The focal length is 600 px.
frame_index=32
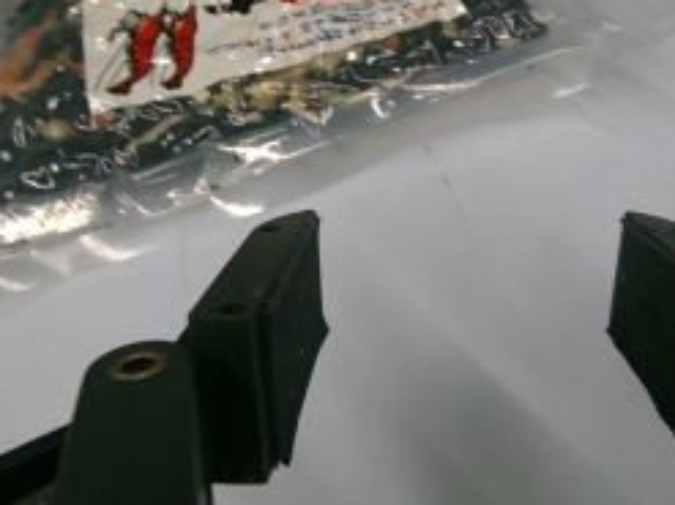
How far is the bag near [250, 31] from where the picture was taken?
I'd estimate 19.2 centimetres.

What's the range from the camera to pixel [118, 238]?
The depth is 17.6 centimetres.

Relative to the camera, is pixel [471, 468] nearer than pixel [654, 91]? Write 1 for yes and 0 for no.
1

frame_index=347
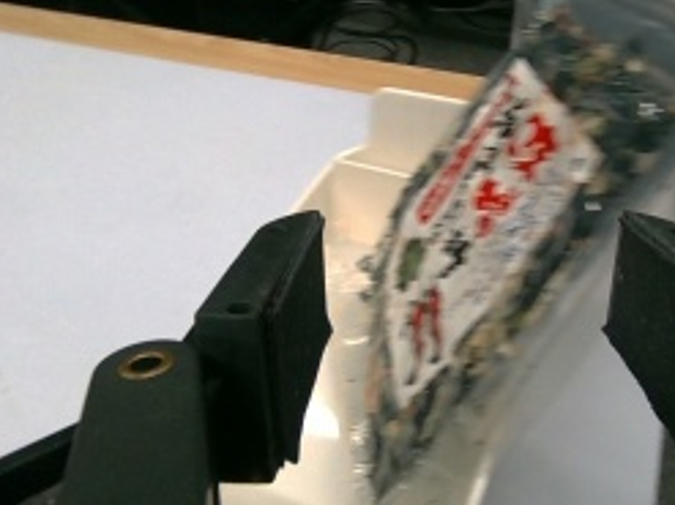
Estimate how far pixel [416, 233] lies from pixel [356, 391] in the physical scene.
Best guess: 8.6 centimetres.

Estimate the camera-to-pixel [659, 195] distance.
15.1 centimetres from the camera.

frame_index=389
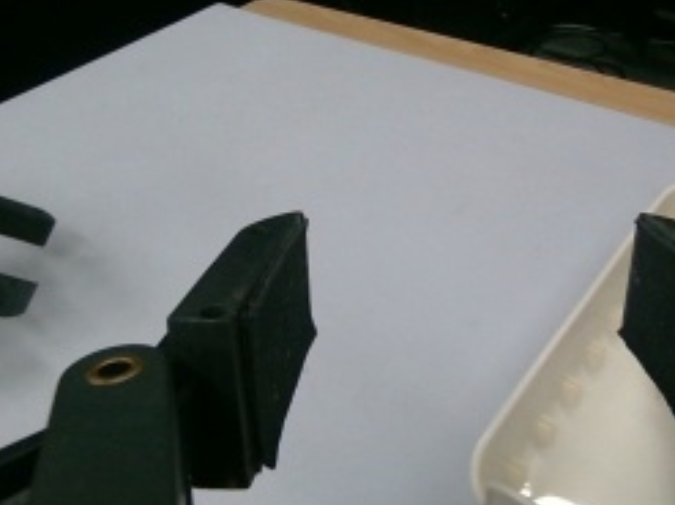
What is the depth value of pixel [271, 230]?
It's 9.5 centimetres away.

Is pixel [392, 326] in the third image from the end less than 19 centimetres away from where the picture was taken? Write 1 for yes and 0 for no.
1

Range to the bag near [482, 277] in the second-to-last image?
Looks like 20.7 centimetres.

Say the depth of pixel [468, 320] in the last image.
Depth: 32.8 centimetres.

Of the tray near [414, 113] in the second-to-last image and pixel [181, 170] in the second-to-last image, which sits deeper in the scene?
Pixel [181, 170] in the second-to-last image, by depth.

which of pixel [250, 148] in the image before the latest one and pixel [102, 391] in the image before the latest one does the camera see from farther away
Pixel [250, 148] in the image before the latest one, I'd say.

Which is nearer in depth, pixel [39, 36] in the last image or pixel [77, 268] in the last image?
Going with pixel [77, 268] in the last image.

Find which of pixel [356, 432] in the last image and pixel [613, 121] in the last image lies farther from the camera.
Pixel [613, 121] in the last image.

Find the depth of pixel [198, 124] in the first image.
Roughly 17.6 centimetres.

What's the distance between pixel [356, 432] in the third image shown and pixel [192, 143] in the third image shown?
Best guess: 30.3 centimetres.

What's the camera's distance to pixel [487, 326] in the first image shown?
Roughly 14.1 centimetres from the viewpoint.

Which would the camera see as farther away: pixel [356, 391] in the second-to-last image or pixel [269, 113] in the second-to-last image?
The more distant is pixel [269, 113] in the second-to-last image.

